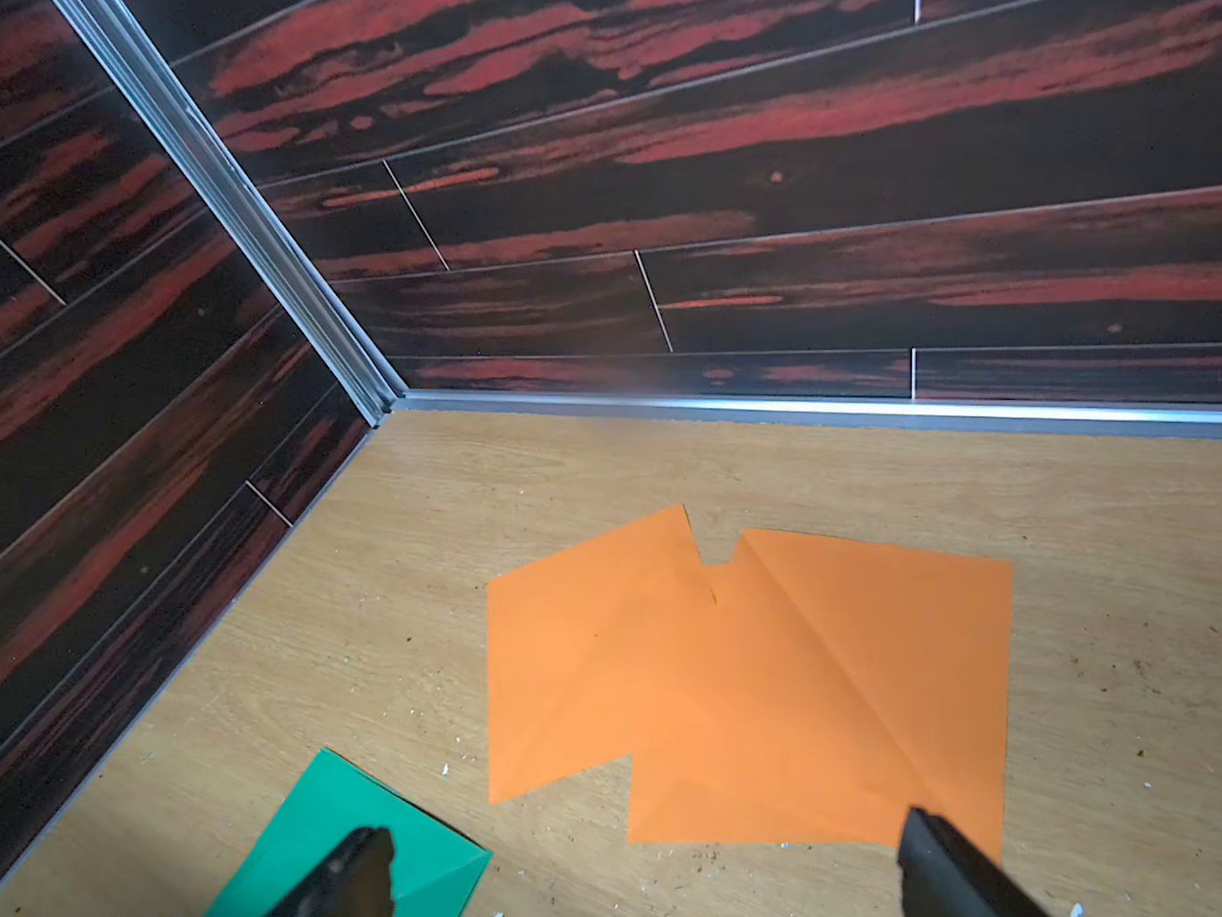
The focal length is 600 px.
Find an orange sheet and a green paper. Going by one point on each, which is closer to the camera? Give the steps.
Orange sheet: at (797, 678), depth ≈ 40.3 cm
Green paper: at (338, 800), depth ≈ 45.7 cm
Compare the depths: 40.3 < 45.7
Closer to the camera: orange sheet
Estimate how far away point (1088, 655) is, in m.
0.356
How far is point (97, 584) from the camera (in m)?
0.615
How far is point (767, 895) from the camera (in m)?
0.331
